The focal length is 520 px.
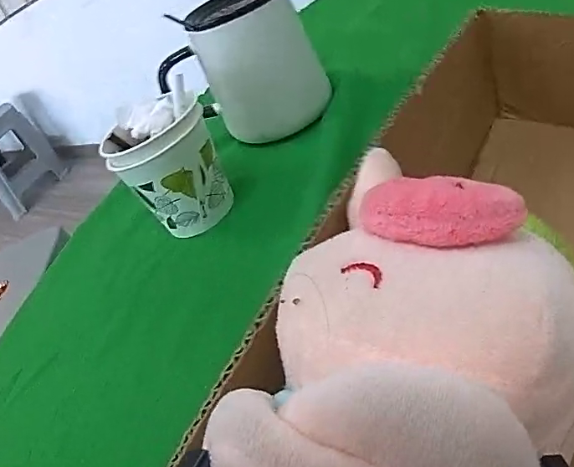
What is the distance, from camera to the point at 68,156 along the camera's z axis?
2454mm

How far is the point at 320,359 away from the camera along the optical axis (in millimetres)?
113

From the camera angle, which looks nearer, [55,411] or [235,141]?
[55,411]

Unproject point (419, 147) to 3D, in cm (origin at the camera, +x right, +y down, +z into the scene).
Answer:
(5.8, -4.0, 22.5)

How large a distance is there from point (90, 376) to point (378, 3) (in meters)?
0.490

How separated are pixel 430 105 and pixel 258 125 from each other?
7.01 inches

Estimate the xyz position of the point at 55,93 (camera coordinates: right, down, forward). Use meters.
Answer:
(-1.053, -0.658, 2.106)

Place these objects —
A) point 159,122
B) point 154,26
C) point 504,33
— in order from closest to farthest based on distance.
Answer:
point 504,33
point 159,122
point 154,26

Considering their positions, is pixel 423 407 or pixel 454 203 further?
pixel 454 203

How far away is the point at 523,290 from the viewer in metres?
0.110

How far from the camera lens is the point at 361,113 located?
0.377 meters

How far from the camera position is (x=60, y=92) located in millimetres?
2079

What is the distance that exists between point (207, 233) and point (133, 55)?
1571 mm

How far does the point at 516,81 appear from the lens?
28.4 cm

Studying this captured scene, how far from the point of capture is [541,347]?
10.4cm

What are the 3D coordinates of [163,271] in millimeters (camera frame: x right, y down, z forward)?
(-81, 23, 330)

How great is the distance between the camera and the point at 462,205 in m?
0.125

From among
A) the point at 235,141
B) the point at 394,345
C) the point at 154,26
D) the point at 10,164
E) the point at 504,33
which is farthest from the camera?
the point at 10,164

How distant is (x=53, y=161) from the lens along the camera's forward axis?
2.335 metres

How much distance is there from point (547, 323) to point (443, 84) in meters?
0.165

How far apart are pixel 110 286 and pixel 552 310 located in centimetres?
29.9

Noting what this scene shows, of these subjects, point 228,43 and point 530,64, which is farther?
point 228,43

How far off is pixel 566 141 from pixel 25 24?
2.177 metres
